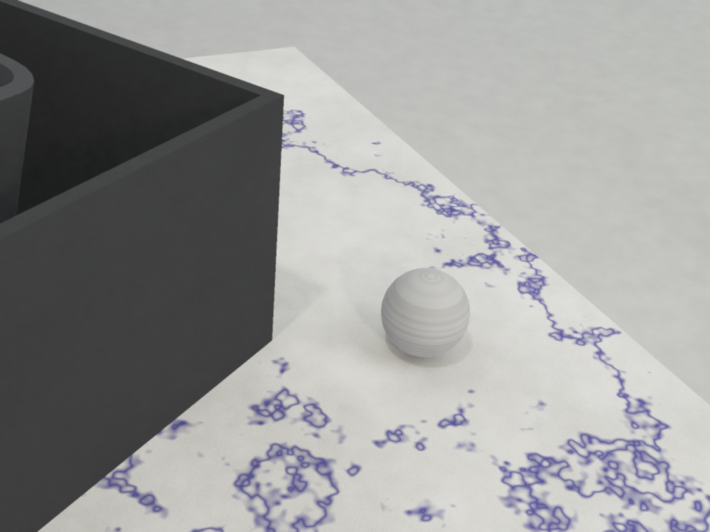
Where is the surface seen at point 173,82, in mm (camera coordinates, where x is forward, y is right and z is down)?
(379, -73, -74)

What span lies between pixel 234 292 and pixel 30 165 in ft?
0.475

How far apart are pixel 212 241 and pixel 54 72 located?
5.00 inches

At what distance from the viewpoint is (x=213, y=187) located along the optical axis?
0.341 m

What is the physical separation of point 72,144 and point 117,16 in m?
2.700

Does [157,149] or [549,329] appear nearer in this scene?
[157,149]

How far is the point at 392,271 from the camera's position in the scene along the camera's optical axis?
18.90 inches

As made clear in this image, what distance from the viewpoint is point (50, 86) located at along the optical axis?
42.2 cm

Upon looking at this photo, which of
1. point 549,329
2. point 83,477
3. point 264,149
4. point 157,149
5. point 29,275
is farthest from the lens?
point 549,329

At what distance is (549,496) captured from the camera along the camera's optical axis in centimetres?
36.1

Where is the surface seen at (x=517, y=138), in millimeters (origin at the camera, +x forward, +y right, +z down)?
(2474, 428, -336)

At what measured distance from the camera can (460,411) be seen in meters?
0.397

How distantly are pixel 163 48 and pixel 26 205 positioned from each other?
2415mm

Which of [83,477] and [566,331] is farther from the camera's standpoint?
[566,331]

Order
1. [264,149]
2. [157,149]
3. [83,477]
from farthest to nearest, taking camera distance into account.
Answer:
[264,149]
[83,477]
[157,149]

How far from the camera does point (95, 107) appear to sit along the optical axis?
1.350ft

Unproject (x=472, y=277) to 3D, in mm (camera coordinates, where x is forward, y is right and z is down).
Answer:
(482, 61, 6)

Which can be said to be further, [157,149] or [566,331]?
[566,331]

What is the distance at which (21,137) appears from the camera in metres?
0.337

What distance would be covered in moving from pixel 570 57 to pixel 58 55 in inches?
109.74

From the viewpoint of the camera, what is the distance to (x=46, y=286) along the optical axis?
0.934ft

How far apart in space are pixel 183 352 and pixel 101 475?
0.179 feet

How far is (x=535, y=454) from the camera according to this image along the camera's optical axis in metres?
0.380
